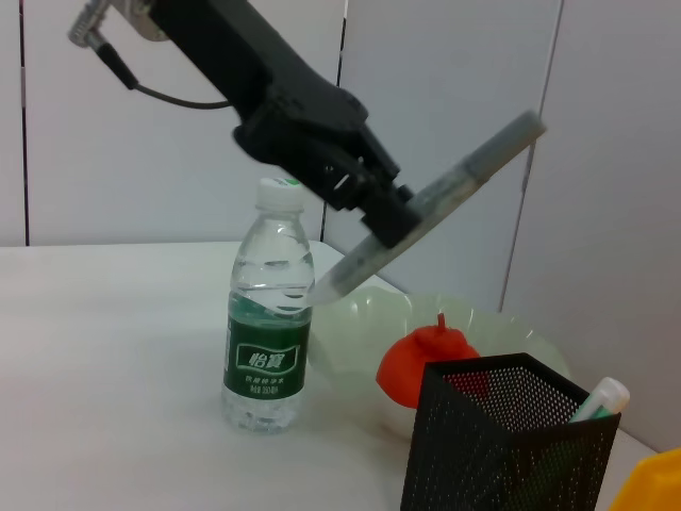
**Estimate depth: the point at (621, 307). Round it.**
I'd estimate 53 cm.

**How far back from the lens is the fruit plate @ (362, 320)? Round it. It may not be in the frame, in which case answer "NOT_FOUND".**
Maybe 59 cm.

